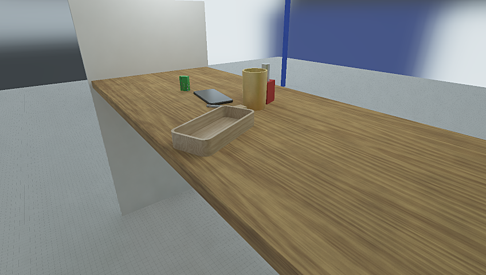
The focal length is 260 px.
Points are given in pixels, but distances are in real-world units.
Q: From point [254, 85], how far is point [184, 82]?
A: ~32 cm.
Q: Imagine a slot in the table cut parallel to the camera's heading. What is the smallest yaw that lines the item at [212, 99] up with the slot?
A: ~28 degrees.
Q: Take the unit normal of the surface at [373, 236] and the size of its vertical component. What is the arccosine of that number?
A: ~0 degrees.
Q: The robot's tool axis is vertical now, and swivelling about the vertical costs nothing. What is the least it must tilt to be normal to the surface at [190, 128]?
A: ~90 degrees.
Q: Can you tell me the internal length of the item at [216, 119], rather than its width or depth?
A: ~18 cm.
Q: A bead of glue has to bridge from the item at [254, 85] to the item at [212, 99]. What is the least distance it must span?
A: ~5 cm.
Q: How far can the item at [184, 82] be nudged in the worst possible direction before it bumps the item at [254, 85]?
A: ~25 cm.
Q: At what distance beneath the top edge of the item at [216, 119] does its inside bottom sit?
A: ~3 cm.
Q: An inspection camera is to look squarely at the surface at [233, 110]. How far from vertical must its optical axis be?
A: ~89 degrees.
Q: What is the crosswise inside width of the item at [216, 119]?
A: ~8 cm.
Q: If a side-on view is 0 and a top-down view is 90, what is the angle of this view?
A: ~25 degrees.
